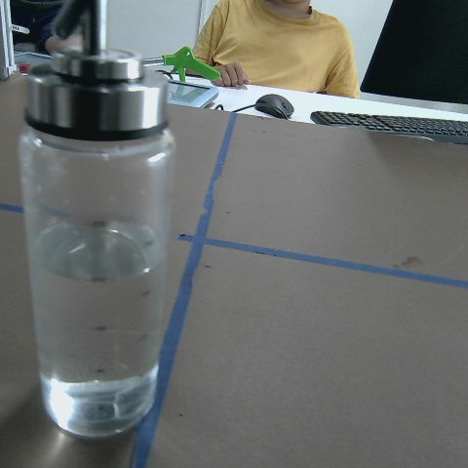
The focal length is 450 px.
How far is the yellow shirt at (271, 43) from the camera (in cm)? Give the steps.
Actual span ≈ 52.7 cm
Edge pixels: (201, 32), (354, 58)
Span in the image = √((354 - 201)² + (58 - 32)²) = 155 px
Distance = focal length × actual span / span in the image = 450 × 52.7 / 155 = 153.0 cm
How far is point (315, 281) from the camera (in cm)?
35.3
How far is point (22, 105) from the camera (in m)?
0.653
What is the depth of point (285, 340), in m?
0.293
